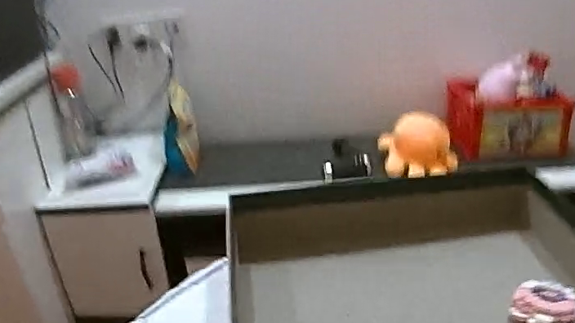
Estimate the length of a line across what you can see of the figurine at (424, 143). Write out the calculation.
True span ≈ 16.2 cm
Edge pixels: (386, 156), (448, 136)
Span in the image = sqrt((448 - 386)^2 + (156 - 136)^2) = 65 px
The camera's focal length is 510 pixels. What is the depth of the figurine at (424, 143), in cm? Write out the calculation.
Depth = focal length * true span / span in the image = 510 * 16.2 / 65 = 127.1 cm
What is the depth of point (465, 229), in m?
0.439
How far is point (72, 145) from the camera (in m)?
1.318
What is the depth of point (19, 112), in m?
1.071
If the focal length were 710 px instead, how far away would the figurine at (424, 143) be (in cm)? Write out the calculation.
Depth = focal length * true span / span in the image = 710 * 16.2 / 65 = 177.0 cm
